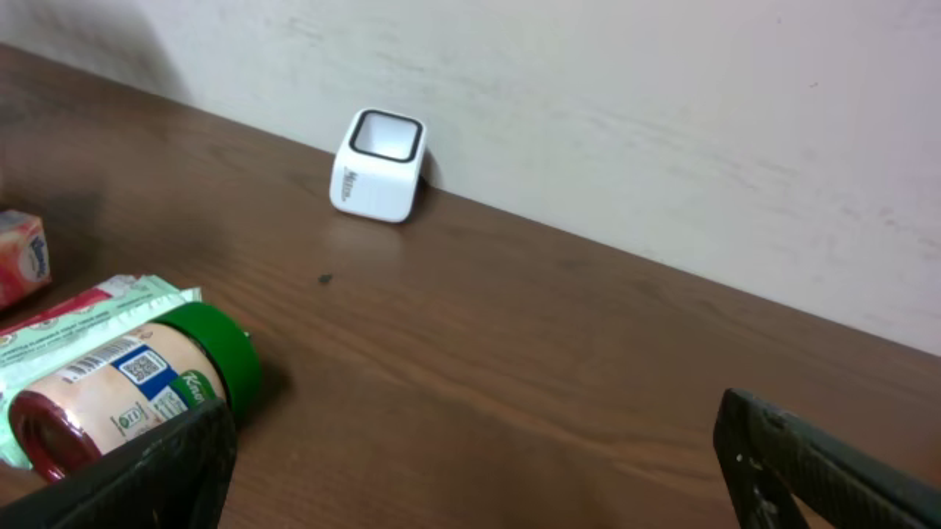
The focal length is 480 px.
whats the distance gripper tips -> the orange Kleenex tissue pack
I need it in centimeters.

33.8 cm

Lateral offset direction of the jar relative to the TCP: left or right?

left

Say the depth of the jar. I need it in centimeters.

22.1 cm

